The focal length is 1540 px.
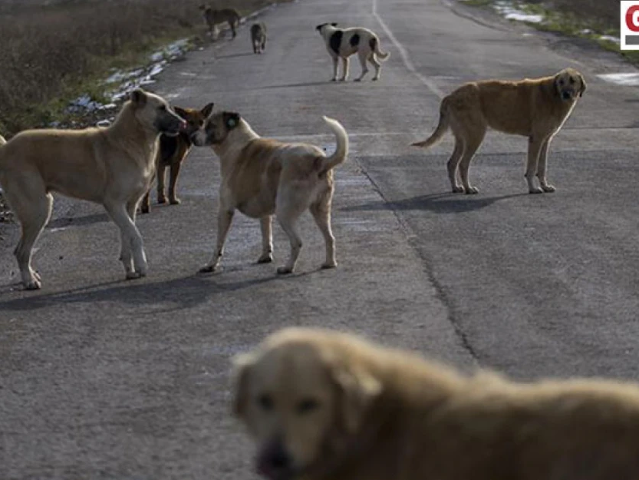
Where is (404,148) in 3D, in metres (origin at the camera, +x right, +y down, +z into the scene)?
(1.08, -1.15, 19.44)

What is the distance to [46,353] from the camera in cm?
924

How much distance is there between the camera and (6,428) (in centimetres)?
768

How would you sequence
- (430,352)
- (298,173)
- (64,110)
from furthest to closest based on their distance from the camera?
(64,110)
(298,173)
(430,352)

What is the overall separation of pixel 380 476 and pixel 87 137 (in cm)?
825

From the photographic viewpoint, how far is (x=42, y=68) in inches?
1230

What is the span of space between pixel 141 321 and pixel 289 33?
129ft

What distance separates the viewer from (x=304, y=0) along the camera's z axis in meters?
76.6

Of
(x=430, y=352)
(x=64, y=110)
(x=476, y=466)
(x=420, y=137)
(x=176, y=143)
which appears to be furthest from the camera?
(x=64, y=110)

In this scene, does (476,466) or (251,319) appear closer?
(476,466)

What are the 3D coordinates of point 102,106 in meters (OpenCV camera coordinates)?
(-3.55, -2.19, 25.25)

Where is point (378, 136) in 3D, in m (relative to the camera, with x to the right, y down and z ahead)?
(0.79, -1.39, 20.60)

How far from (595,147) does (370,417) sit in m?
15.4

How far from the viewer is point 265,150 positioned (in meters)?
12.2

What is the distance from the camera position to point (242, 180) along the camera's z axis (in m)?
12.1

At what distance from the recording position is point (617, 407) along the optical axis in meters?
4.00

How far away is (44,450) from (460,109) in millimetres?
9901

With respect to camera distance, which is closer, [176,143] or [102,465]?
[102,465]

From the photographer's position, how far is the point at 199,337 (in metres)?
9.53

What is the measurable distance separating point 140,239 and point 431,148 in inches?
317

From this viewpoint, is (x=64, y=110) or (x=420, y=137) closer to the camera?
(x=420, y=137)

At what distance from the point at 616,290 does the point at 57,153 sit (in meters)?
4.42

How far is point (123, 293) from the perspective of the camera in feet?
36.4
